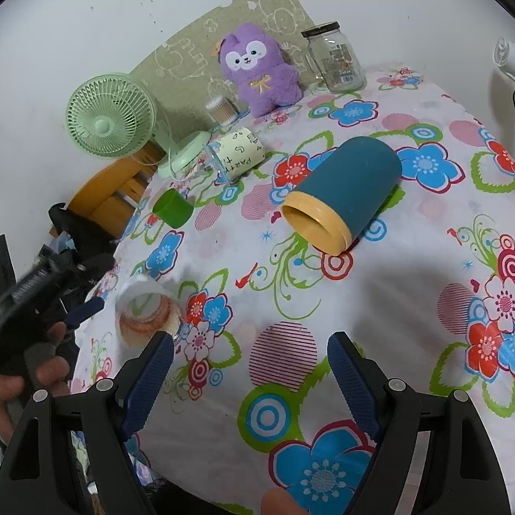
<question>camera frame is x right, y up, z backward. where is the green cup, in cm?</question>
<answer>-11.9, 9.9, -34.9</answer>
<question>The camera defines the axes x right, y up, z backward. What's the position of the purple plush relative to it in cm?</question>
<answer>5.0, 38.3, -36.8</answer>
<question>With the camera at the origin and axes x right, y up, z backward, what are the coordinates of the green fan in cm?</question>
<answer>-27.6, 31.7, -35.5</answer>
